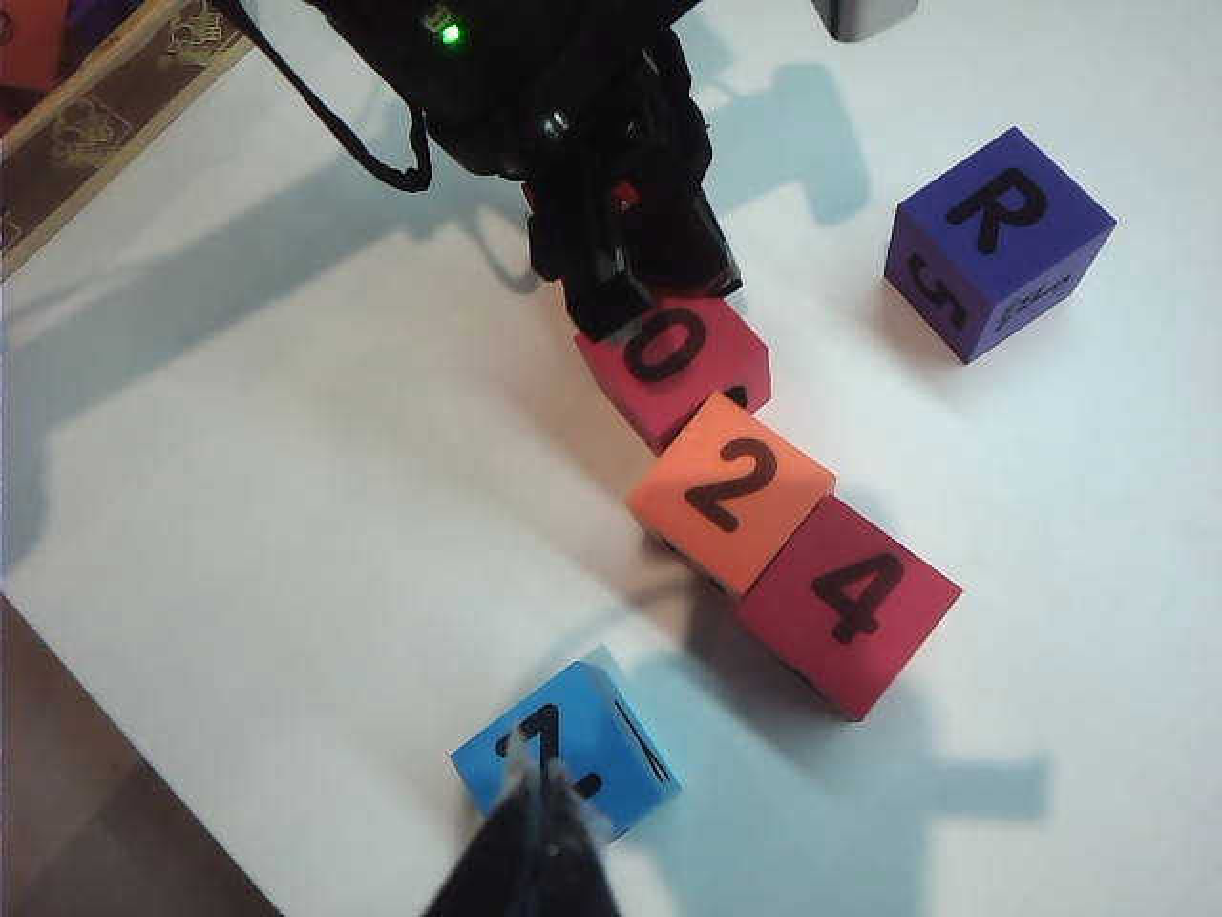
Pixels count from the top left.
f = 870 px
For someone facing the camera, would it be right to tell them the blue block at pixel x=579, y=715 is on their right compared to the red foam cube at pixel x=846, y=602?
A) yes
B) no
-> A)
Which side border of the image, left or right, has more space between it and the red foam cube at pixel x=846, y=602?
A) left
B) right
-> A)
From the camera's view, a person staring at the purple block at pixel x=1003, y=234 hears 'look at the orange block at pixel x=728, y=495'. Which way do they turn, right or left?
A) left
B) right
-> A)
Which of the orange block at pixel x=728, y=495 or the purple block at pixel x=1003, y=234 sits with a smaller gap to the image's lower border?
A) the purple block
B) the orange block
-> B)
Would moving the purple block at pixel x=1003, y=234 leftward in the camera view bring it horizontally closer to the blue block at pixel x=579, y=715?
A) no
B) yes
-> B)
